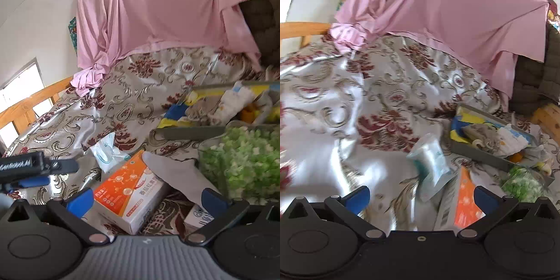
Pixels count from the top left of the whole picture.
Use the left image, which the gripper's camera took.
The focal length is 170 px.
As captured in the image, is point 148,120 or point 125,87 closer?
point 148,120

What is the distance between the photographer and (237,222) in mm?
63

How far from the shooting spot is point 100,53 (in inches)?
40.35

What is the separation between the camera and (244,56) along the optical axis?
560 mm

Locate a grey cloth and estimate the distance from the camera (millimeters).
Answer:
(180,175), 234 millimeters

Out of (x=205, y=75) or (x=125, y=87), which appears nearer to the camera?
(x=205, y=75)

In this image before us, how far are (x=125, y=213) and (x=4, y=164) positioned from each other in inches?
6.11

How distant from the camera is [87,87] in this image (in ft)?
2.637

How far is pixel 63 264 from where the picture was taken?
0.038 metres

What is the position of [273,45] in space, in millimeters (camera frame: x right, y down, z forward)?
(541, -403, 448)

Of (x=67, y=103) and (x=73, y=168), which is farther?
(x=67, y=103)

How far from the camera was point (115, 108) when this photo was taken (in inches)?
23.70

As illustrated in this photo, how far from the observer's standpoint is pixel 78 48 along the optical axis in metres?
1.070

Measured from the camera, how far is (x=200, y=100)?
0.355 metres

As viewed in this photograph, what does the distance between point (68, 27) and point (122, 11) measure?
511 mm

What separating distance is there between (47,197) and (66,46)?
134.9 cm

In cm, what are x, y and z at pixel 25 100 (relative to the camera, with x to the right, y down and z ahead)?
(-48.4, -17.1, 58.2)

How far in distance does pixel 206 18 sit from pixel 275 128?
910mm
